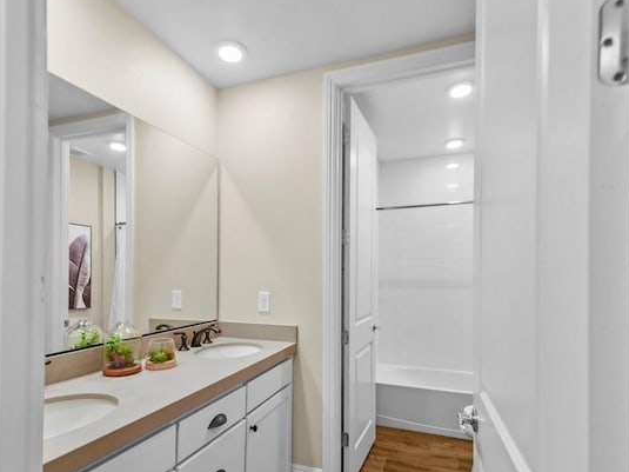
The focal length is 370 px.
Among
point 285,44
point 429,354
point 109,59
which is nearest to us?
point 109,59

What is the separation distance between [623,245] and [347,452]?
2.16m

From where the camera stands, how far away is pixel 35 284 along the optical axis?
1.76 ft

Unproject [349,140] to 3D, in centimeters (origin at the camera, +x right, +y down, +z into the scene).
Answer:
(20, -56, 220)

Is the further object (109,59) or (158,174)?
(158,174)

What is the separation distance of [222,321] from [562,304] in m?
2.07

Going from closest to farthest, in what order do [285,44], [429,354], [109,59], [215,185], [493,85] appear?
[493,85] → [109,59] → [285,44] → [215,185] → [429,354]

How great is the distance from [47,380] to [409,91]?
2.40 meters

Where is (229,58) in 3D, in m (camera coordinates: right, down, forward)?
(-0.47, -0.98, 2.02)

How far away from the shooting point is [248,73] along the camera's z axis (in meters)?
2.18

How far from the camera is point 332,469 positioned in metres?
1.99

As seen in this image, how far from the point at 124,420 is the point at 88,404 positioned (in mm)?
307

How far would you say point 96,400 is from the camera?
1.22 meters

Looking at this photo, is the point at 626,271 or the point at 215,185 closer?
the point at 626,271

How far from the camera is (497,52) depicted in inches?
29.0

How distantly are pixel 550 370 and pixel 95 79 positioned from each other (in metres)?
1.81

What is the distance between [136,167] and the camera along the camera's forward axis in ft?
5.94

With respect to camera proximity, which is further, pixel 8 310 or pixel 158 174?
pixel 158 174

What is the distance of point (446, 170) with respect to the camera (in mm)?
3778

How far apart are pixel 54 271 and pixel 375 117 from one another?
2.28 meters

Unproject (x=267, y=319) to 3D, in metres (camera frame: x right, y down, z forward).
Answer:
(-0.28, 0.50, 2.17)

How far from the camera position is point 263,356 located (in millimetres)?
1787

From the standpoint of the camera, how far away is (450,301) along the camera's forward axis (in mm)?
3707
